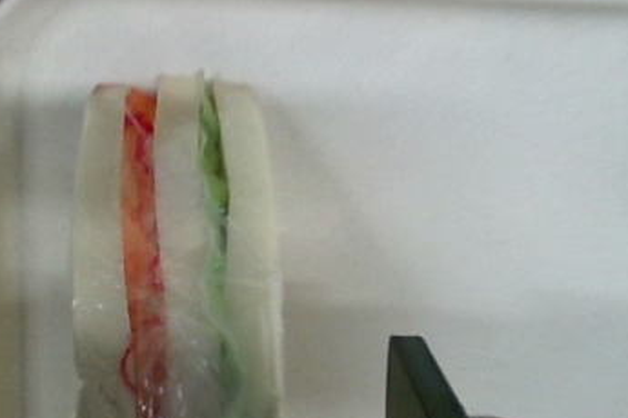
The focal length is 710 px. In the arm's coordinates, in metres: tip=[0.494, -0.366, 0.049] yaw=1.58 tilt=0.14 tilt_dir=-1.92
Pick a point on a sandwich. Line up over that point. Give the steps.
Sandwich: at (175, 311)
Spot straight below the gripper: (185, 346)
Gap right in the image ≈ -0.002 m
Gap up in the image ≈ 0.009 m
Image right, in the arm's axes = (cos(yaw), sin(yaw)) = (cos(1.58), sin(1.58)) = (-0.009, 1.000)
Image up, in the arm's axes = (-sin(yaw), cos(yaw)) = (-1.000, -0.009)
Move = gap right * image right + gap up * image up = -0.002 * (-0.009, 1.000) + 0.009 * (-1.000, -0.009) = (-0.009, -0.002) m
New position = tip + move = (0.494, -0.366) + (-0.009, -0.002) = (0.485, -0.368) m
Length of the move = sqrt((-0.009)^2 + (-0.002)^2) = 0.009 m
Lined up to begin with (within 0.02 m)? 0.009 < 0.02, so yes
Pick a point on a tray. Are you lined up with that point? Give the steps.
Tray: at (525, 186)
Spot straight below the gripper: (185, 346)
Gap right in the image ≈ 0.088 m
Gap up in the image ≈ 0.028 m
Image right, in the arm's axes = (cos(yaw), sin(yaw)) = (cos(1.58), sin(1.58)) = (-0.009, 1.000)
Image up, in the arm's axes = (-sin(yaw), cos(yaw)) = (-1.000, -0.009)
Move = gap right * image right + gap up * image up = 0.088 * (-0.009, 1.000) + 0.028 * (-1.000, -0.009) = (-0.029, 0.088) m
New position = tip + move = (0.494, -0.366) + (-0.029, 0.088) = (0.465, -0.278) m
Length of the move = sqrt((-0.029)^2 + 0.088^2) = 0.093 m
Lined up (within 0.02 m)? 0.093 >= 0.02, so no
